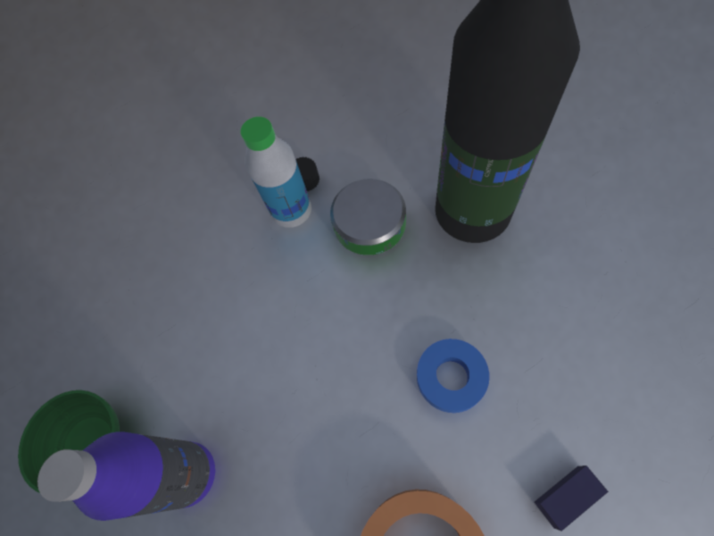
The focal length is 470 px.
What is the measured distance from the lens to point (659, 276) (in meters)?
0.50

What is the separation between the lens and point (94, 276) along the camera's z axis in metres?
0.56

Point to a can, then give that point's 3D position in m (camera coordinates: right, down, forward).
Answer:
[369,216], at (0.013, -0.057, 0.519)

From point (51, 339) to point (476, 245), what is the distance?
493 mm

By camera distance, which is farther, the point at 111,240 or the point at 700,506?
the point at 111,240

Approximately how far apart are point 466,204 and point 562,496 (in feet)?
0.90

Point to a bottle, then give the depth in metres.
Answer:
(128, 475), 0.331 metres

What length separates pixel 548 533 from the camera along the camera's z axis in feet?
1.36

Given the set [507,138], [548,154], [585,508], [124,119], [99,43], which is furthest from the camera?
[99,43]

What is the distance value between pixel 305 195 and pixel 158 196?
204 millimetres

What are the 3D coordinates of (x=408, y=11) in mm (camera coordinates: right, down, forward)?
(75, -375, 689)

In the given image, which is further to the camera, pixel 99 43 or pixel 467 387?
pixel 99 43

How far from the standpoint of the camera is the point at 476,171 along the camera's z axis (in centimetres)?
41.2

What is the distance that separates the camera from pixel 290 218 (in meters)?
0.55

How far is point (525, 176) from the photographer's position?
0.43 m

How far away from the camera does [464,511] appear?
0.39m

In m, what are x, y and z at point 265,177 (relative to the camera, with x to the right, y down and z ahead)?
(-0.091, -0.090, 0.469)

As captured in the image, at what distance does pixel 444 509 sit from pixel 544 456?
4.64 inches

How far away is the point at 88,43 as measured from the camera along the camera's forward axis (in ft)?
2.39
